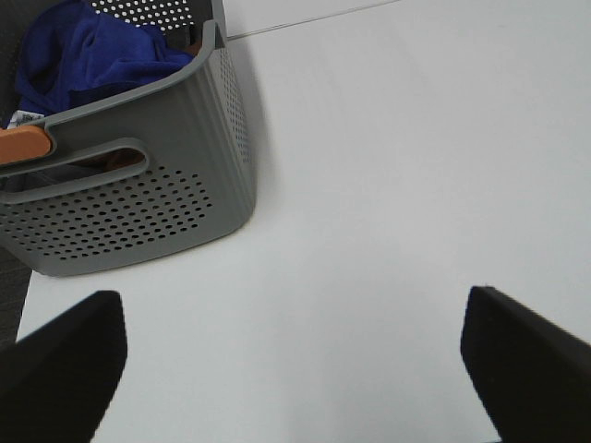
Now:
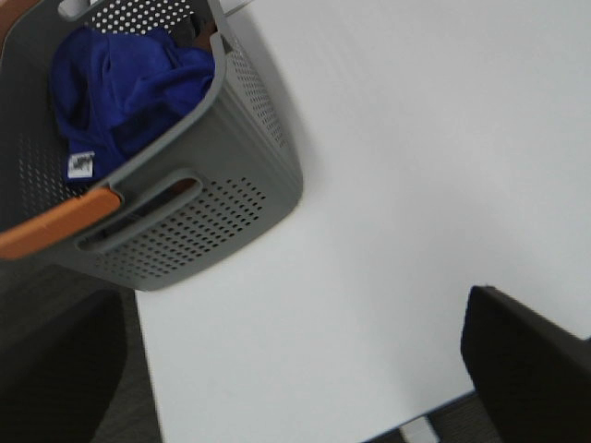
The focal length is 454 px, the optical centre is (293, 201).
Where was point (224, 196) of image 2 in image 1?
[169, 187]
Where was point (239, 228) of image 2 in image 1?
[173, 231]
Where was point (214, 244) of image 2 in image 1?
[140, 240]
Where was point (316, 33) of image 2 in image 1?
[305, 79]
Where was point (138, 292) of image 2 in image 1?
[34, 273]
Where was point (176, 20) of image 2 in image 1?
[175, 26]
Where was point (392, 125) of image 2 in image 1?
[357, 176]
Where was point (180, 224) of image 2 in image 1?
[109, 203]
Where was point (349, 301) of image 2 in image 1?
[267, 338]
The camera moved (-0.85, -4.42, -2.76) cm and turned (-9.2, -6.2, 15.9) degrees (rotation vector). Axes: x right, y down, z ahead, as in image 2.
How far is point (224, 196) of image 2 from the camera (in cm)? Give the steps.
Match in image 1: (169, 187)
Lens distortion: small
With the camera's turn undone = (169, 187) rotated by (9.2, 6.2, -15.9) degrees = (210, 143)
Disparity in y = 143 − 196 = -53 px
Pixels from centre = 143 − 201 = -58 px
Depth = (focal length × move down − pixels from centre × move ahead) ÷ disparity = (454 × (-4.42) − (-58) × (-2.76)) ÷ (-53) = (-2006.68 − 160.08) ÷ (-53) = -2166.76 ÷ (-53) = 40.9 cm
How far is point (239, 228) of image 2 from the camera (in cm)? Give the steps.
Match in image 1: (173, 231)
Lens distortion: small
With the camera's turn undone = (173, 231) rotated by (9.2, 6.2, -15.9) degrees = (227, 183)
Disparity in y = 183 − 228 = -45 px
Pixels from centre = 183 − 201 = -18 px
Depth = (focal length × move down − pixels from centre × move ahead) ÷ disparity = (454 × (-4.42) − (-18) × (-2.76)) ÷ (-45) = (-2006.68 − 49.68) ÷ (-45) = -2056.36 ÷ (-45) = 45.7 cm
